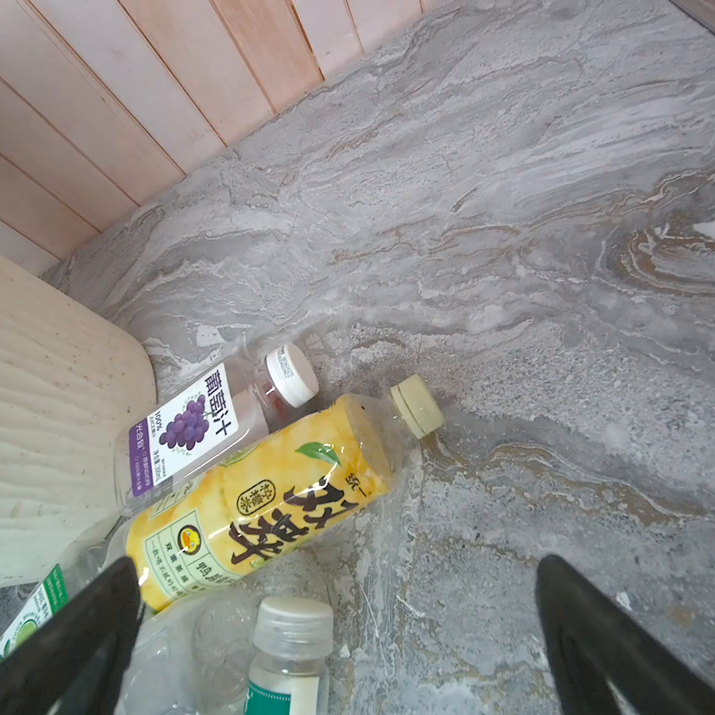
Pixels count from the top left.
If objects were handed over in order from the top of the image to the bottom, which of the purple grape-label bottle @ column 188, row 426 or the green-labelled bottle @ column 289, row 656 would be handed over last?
the green-labelled bottle
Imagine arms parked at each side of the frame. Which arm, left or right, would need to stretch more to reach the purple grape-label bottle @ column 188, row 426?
right
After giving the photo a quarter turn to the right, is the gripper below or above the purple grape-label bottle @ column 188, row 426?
below
